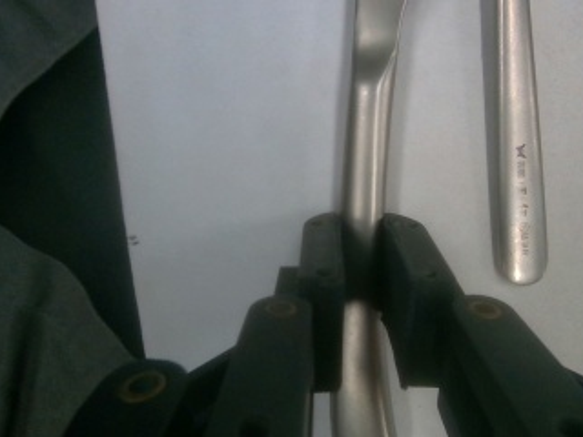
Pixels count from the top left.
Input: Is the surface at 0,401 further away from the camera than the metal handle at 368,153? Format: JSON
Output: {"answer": true}
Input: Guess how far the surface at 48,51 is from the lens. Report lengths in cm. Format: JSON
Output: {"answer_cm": 16.1}
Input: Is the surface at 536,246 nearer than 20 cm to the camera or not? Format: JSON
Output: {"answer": true}
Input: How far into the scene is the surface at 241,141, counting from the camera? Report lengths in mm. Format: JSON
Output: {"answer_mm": 111}
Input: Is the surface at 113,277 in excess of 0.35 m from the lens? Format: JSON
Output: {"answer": false}
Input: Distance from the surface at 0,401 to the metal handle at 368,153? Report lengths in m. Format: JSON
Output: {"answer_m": 0.196}
